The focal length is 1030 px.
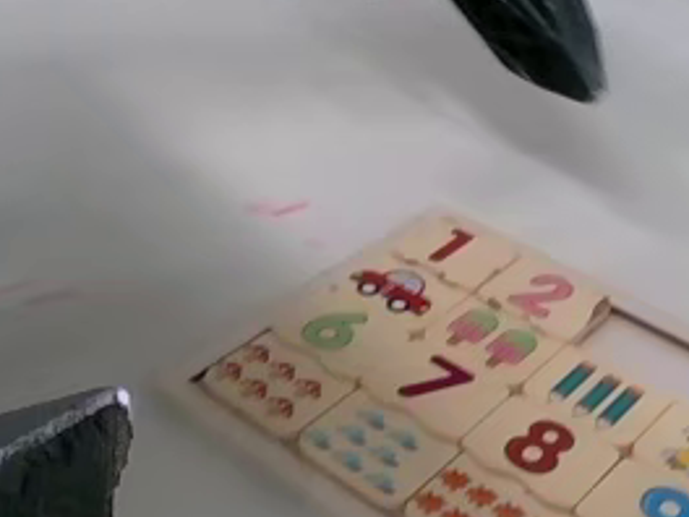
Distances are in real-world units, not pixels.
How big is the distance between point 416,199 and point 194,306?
0.314ft

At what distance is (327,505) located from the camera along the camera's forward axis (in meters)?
0.253

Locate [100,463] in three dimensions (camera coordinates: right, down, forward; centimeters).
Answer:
(-2.2, 1.9, 9.3)

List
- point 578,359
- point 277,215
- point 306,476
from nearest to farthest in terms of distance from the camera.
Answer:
point 306,476 → point 578,359 → point 277,215

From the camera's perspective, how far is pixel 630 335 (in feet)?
1.007

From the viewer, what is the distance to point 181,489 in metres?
0.260

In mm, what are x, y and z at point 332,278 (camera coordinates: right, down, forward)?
(-4, 7, 331)

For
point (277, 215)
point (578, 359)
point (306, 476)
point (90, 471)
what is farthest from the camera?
point (277, 215)

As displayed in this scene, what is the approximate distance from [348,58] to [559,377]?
0.731ft

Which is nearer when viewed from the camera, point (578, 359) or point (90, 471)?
point (90, 471)

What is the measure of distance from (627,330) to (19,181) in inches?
8.81

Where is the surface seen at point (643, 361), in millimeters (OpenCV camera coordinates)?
(88, 30, 297)

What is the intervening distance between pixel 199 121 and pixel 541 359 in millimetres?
190

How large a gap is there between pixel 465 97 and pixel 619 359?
0.560 ft

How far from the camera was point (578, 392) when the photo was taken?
0.929ft

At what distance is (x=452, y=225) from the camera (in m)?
0.351

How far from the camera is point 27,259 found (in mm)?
343

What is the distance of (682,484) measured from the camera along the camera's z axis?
25.5 centimetres

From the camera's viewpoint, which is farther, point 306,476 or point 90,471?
point 306,476

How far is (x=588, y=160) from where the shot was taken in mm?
395

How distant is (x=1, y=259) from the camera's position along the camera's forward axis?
0.343 metres

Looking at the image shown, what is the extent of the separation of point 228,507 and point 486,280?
0.117m

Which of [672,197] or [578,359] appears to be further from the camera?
[672,197]
